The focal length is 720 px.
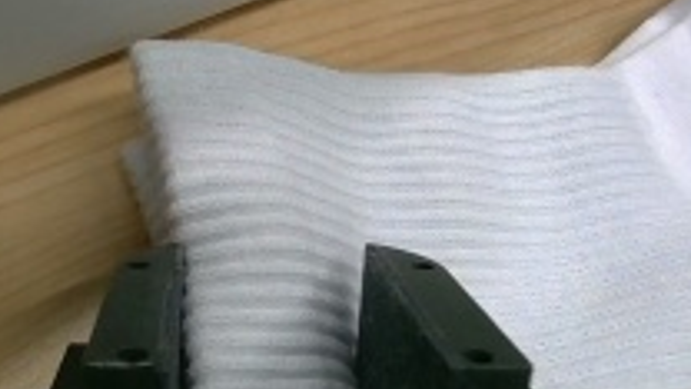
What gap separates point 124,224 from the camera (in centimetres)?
10.7

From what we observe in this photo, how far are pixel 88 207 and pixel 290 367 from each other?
0.047 metres

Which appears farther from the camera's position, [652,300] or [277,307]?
[652,300]

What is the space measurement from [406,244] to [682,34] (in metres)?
0.108

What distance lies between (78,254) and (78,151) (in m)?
0.020

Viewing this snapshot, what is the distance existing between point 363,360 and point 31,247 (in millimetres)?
56

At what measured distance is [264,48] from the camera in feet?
0.487

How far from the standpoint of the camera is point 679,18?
0.644ft

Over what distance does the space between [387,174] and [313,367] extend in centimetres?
4.1

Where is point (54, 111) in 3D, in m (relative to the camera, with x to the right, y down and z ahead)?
(-0.052, -0.015, 0.124)

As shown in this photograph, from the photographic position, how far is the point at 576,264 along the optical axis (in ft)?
0.448

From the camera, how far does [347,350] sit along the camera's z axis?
0.102m

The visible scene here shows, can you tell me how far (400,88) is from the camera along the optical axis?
0.137 m

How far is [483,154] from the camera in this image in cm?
14.1

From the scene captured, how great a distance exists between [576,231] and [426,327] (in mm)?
69

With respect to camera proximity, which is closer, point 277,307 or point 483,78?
point 277,307

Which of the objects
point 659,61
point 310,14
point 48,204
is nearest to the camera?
point 48,204

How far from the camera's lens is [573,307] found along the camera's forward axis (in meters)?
0.129

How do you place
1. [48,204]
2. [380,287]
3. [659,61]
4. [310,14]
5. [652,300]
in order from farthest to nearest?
[659,61], [310,14], [652,300], [48,204], [380,287]

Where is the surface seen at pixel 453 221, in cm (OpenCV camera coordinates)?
(1.8, 0.5, 13.0)

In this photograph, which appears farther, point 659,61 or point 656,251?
point 659,61

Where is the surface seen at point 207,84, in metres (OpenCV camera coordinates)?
(-0.022, -0.017, 0.112)

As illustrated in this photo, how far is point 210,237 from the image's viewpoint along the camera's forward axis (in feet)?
0.321
